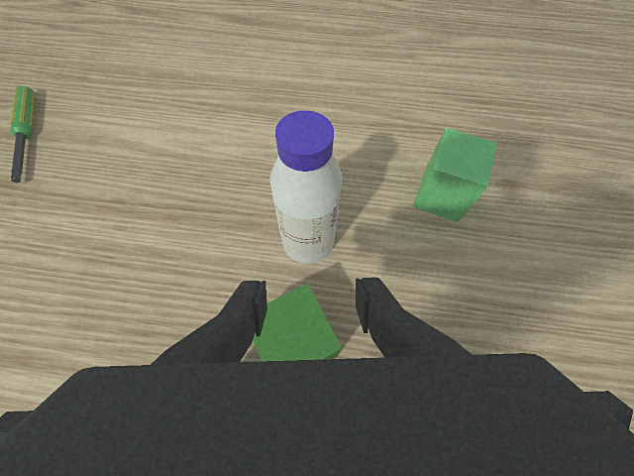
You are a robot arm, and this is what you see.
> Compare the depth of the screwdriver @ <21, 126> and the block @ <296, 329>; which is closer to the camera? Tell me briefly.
The block is closer.
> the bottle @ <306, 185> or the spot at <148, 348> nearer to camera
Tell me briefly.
I'd say the bottle @ <306, 185>.
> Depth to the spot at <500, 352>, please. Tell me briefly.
0.239 metres from the camera.
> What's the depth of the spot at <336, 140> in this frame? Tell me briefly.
Approximately 0.328 metres.
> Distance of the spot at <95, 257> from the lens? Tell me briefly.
Looks like 0.269 metres.
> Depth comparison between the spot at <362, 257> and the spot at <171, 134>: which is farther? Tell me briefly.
The spot at <171, 134> sits farther back.
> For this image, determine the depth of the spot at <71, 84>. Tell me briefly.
It's roughly 0.359 metres from the lens.
